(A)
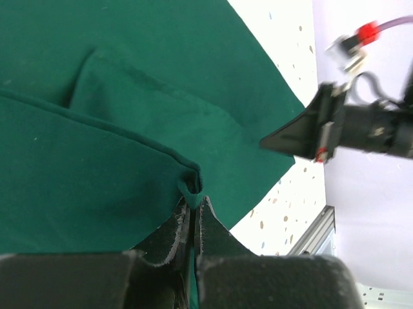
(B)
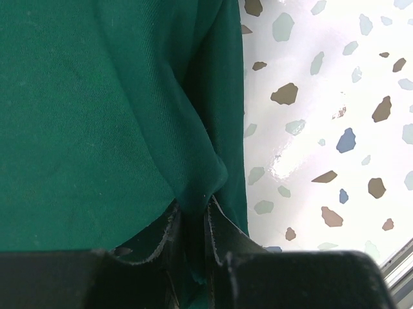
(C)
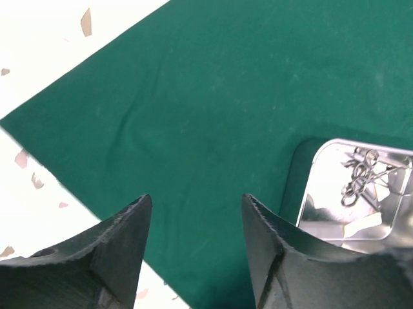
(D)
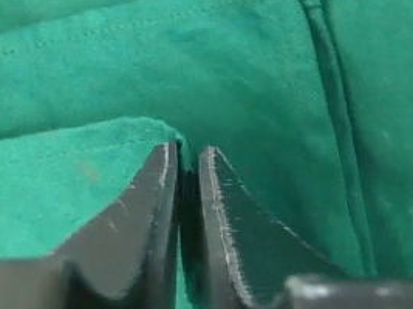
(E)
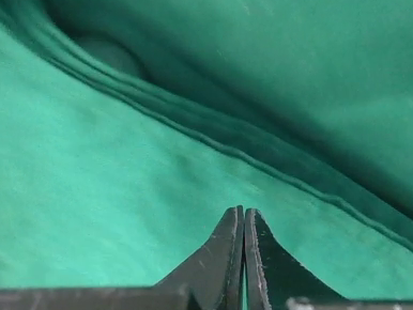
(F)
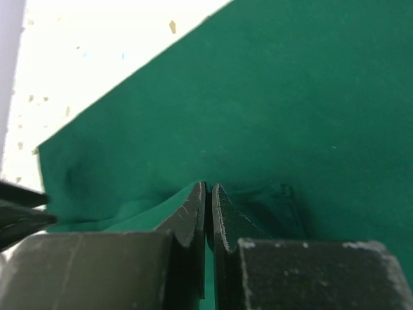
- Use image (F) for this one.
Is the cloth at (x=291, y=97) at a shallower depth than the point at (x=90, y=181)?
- yep
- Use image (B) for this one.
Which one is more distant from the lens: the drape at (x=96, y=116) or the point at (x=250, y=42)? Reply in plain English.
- Looks like the point at (x=250, y=42).
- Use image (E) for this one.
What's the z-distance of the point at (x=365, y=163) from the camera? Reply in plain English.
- About 180 millimeters.
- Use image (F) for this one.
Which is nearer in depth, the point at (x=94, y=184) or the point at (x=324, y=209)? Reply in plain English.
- The point at (x=324, y=209) is the nearer one.
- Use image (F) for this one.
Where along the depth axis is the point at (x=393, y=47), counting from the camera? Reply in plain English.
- That's 170 millimeters.
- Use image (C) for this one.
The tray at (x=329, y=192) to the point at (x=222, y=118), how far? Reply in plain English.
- roughly 188 millimeters
